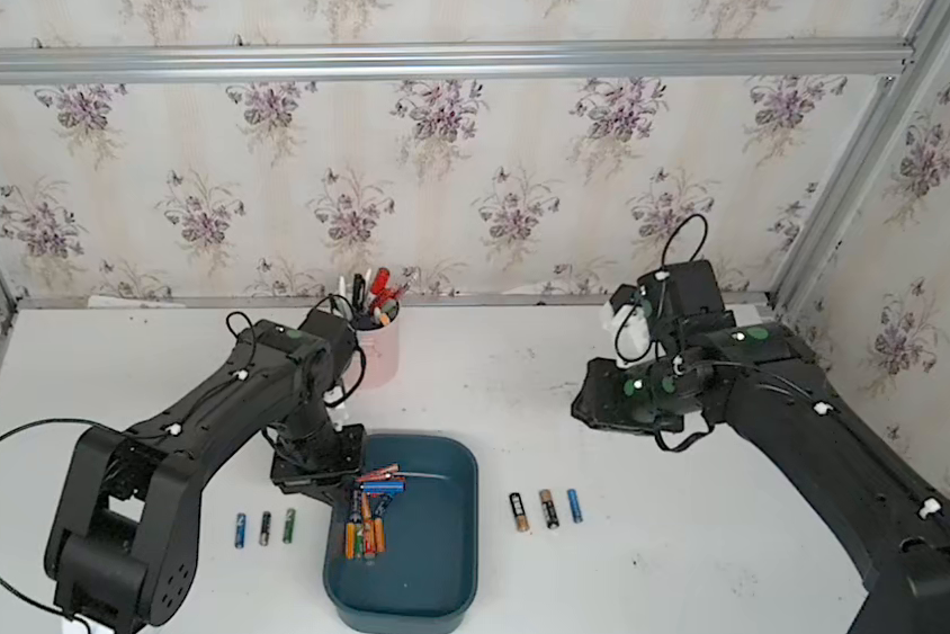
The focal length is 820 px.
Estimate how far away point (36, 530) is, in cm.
58.1
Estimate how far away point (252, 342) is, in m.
0.737
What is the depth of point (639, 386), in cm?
75.4
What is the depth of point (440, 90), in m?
1.028
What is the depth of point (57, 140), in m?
1.059
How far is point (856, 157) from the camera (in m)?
1.070
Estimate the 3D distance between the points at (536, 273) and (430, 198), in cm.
21.6
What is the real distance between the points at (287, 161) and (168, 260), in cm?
24.8
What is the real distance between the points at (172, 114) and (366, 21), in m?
0.271
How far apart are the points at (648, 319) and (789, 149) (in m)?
0.539
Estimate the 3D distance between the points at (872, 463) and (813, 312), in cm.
78.1
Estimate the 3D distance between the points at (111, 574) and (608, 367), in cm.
49.4
